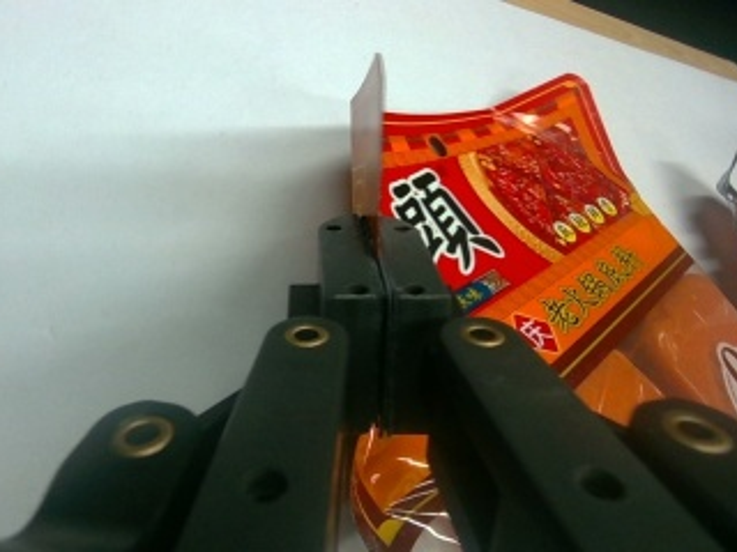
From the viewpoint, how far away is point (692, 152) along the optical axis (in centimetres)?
29.8

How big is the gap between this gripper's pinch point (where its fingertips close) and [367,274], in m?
0.018

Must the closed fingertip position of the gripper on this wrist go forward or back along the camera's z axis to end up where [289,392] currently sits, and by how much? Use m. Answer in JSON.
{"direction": "back", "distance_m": 0.045}

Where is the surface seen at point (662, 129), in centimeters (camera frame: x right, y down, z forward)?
(16.4, -8.2, 29.2)

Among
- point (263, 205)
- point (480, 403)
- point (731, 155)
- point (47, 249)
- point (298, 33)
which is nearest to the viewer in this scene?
point (480, 403)

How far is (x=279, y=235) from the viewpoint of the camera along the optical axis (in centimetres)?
12.0

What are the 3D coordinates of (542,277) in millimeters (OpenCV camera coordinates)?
(49, 0, 146)

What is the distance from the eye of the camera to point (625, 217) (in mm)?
189

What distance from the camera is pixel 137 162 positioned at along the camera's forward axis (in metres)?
0.109

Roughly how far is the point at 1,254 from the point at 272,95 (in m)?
0.085

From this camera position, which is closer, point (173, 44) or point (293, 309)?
point (293, 309)

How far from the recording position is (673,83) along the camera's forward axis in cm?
34.6

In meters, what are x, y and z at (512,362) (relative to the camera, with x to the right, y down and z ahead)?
(0.020, 0.012, 0.071)

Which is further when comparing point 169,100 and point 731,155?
point 731,155

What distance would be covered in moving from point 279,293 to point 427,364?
0.044 metres

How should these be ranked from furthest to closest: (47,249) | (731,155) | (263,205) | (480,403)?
(731,155)
(263,205)
(47,249)
(480,403)

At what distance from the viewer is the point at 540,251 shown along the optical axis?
154 millimetres

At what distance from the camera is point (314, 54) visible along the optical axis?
0.163 metres

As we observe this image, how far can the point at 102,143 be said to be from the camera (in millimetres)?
106

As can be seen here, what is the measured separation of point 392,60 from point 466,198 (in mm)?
67

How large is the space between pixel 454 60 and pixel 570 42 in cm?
11.8

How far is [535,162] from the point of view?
0.185 metres

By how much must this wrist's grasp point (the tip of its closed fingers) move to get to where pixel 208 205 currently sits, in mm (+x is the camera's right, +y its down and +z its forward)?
(-34, -12, 5)

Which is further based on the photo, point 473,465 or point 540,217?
point 540,217

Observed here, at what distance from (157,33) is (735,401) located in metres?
0.190

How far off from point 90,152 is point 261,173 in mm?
39

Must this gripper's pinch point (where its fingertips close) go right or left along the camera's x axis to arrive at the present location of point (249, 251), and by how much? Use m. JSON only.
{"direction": "left", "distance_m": 0.024}
